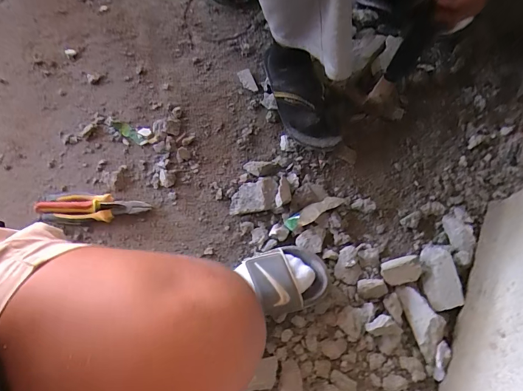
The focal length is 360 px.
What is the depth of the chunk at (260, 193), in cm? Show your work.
Edge pixels: (229, 205), (291, 195)
Actual size: about 11.9 cm
Size in pixels = sqrt((291 - 229)^2 + (205 - 195)^2) = 63 px
Distance from the camera = focal length * actual size / size in pixels = 360 * 11.9 / 63 = 68.0 cm
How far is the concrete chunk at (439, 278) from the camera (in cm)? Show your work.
Edge pixels: (429, 244), (449, 310)
Actual size: about 11.9 cm
Size in pixels = sqrt((449 - 429)^2 + (310 - 244)^2) = 69 px
Distance from the camera = focal length * actual size / size in pixels = 360 * 11.9 / 69 = 62.1 cm
